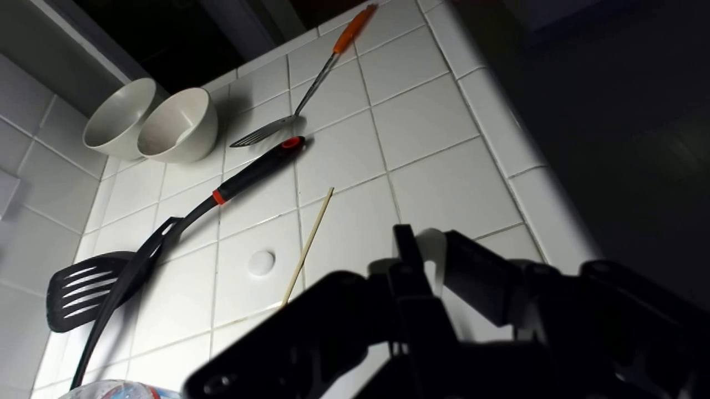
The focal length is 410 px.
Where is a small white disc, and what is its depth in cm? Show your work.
Pixel: (261, 263)
Edges: (255, 275), (267, 250)
Apparent size = sqrt((267 - 255)**2 + (275 - 250)**2) = 28 px
Actual size ~ 3.0 cm
Depth = focal length * actual size / apparent size = 410 * 3.0 / 28 = 43.9 cm
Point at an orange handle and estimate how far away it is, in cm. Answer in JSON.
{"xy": [351, 32], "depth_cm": 60.8}
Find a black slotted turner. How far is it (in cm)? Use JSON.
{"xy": [92, 287], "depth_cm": 49.7}
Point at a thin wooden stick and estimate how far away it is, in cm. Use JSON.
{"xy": [309, 242], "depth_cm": 43.3}
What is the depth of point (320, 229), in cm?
43.9
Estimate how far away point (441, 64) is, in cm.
49.6
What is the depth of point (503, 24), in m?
1.791
